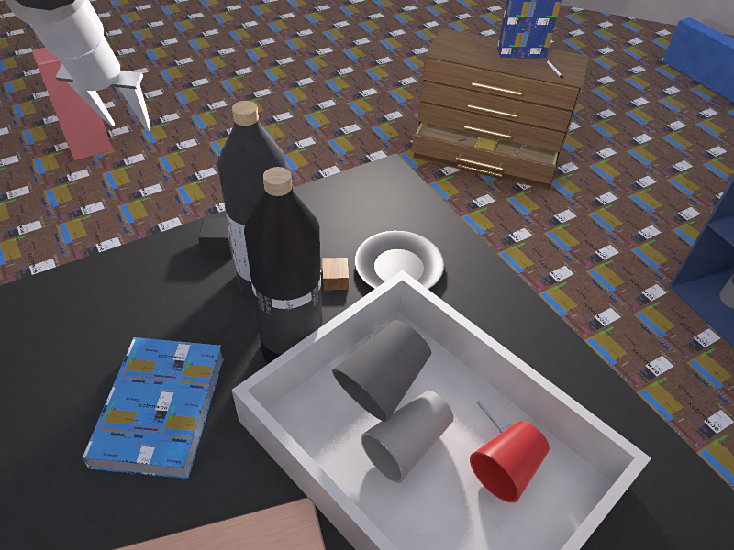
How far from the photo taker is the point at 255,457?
78.3 cm

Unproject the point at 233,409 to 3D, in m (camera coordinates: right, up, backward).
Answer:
(-0.177, -0.178, -0.829)

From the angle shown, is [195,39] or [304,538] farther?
[195,39]

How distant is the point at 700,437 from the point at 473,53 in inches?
55.40

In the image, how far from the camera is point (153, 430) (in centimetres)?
77.1

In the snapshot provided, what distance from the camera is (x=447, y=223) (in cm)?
109.2

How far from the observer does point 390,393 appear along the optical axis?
0.718 metres

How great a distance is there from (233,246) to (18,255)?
1.486m

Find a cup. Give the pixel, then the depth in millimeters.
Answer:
[383,368], 720 millimeters

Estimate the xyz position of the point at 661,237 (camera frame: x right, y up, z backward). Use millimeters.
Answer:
(1042, 131, -2206)

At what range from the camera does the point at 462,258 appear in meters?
1.035

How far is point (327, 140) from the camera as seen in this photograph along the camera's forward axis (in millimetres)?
2531

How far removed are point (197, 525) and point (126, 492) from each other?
100mm

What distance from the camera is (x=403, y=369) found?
28.73 inches

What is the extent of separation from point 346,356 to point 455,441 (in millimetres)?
194

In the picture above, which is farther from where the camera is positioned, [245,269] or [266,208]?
[245,269]

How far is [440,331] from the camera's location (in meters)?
0.890

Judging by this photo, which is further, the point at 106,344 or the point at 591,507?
the point at 106,344

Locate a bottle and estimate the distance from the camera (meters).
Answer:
(283,266), 0.714 meters
